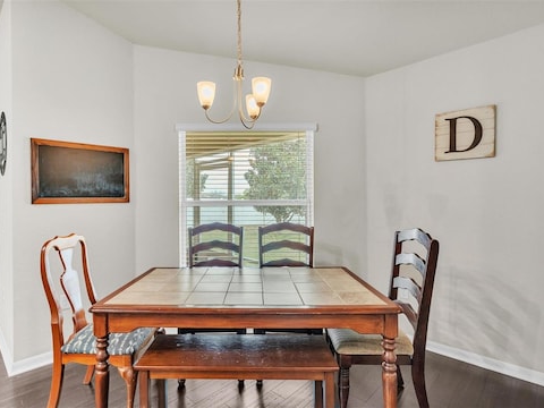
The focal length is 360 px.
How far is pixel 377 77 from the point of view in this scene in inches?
142

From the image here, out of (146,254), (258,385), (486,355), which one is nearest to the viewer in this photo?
(258,385)

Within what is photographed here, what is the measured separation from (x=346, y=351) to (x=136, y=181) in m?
2.44

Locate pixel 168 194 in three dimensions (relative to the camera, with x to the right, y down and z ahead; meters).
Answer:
(-1.02, -0.09, 3.52)

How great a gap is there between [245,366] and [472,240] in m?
2.18

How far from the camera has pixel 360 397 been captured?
94.2 inches

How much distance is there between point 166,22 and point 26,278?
7.50 feet

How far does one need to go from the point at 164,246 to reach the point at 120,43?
6.35 ft

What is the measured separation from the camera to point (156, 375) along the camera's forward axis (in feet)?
5.78

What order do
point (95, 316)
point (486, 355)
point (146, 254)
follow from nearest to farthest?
point (95, 316) < point (486, 355) < point (146, 254)

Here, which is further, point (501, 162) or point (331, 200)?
point (331, 200)

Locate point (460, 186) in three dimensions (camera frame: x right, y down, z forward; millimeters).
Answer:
(1525, -143, 3071)

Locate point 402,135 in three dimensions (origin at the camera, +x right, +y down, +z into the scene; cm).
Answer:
(119, -63, 343)

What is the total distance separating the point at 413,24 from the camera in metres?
2.68

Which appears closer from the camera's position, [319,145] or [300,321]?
[300,321]

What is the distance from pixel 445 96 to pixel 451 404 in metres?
2.30

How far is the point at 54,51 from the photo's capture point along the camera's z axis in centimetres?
276

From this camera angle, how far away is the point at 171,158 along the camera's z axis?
11.5ft

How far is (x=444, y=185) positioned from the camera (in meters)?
3.16

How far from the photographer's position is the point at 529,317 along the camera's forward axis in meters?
2.70

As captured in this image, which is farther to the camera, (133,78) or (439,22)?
(133,78)

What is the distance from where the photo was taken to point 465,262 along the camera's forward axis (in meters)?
3.06

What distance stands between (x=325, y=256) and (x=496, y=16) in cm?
232
